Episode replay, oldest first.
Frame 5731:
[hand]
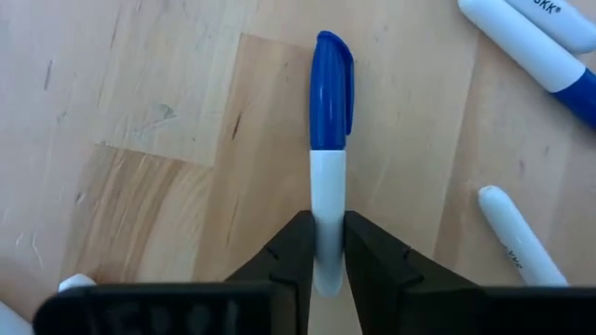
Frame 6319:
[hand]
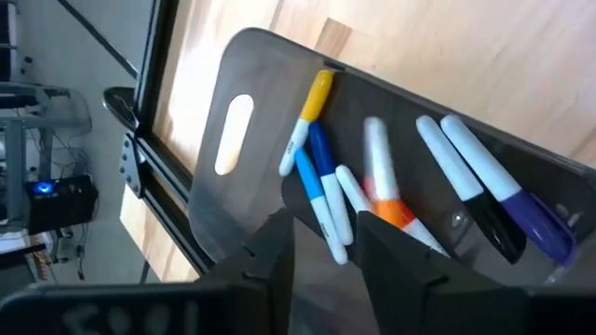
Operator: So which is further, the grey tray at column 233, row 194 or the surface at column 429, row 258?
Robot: The grey tray at column 233, row 194 is farther.
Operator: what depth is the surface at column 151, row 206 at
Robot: 36.4 centimeters or so.
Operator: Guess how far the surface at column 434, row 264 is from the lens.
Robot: I'd say 6.7 centimeters.
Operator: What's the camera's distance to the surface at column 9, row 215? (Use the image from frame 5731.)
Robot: Roughly 9.8 centimeters from the viewpoint.
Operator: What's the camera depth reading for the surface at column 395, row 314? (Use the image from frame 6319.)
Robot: Around 7.4 centimeters.
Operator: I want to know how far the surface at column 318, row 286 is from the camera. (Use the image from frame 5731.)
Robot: Estimated at 10.3 centimeters.
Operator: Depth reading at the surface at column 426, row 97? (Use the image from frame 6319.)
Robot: I'd say 17.8 centimeters.
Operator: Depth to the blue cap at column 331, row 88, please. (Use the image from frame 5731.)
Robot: That's 9.4 centimeters.
